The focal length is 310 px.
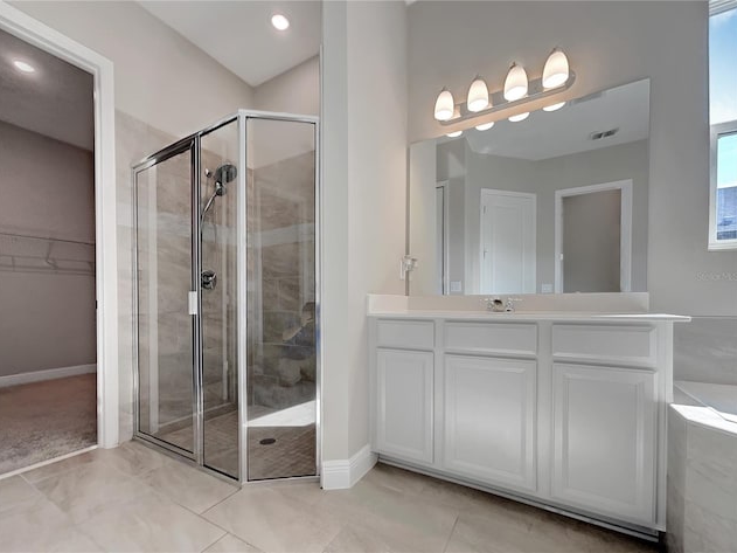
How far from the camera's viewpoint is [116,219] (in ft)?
6.84

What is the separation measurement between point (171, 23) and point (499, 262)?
122 inches

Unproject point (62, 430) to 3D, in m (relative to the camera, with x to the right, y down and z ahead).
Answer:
(-2.17, 1.09, 2.20)

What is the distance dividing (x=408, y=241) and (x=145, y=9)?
2591 mm

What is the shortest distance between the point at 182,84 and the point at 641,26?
10.2 feet

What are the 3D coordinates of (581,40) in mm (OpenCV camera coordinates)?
(1213, -1349, 1795)

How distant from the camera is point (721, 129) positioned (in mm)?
1471

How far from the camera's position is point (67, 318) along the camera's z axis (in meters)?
3.84

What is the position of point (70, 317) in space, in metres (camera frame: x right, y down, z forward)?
(-3.71, 0.51, 3.87)

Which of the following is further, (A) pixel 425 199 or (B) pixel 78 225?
(B) pixel 78 225

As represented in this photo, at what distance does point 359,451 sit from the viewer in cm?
171

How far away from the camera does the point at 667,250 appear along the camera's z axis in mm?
1552

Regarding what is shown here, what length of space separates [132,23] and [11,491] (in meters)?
2.95

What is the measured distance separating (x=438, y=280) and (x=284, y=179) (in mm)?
1231

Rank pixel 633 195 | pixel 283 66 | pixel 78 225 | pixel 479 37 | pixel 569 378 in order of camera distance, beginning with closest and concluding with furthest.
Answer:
pixel 569 378, pixel 633 195, pixel 479 37, pixel 283 66, pixel 78 225

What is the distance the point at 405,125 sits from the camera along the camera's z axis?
2.33 meters

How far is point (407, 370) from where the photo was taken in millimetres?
1711

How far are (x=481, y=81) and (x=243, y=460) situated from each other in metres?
2.66

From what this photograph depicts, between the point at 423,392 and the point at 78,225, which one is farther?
the point at 78,225

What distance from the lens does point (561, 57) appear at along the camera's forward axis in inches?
69.8

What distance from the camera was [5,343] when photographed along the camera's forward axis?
10.9 feet

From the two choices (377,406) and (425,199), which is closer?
(377,406)

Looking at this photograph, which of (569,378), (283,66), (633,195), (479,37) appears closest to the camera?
(569,378)
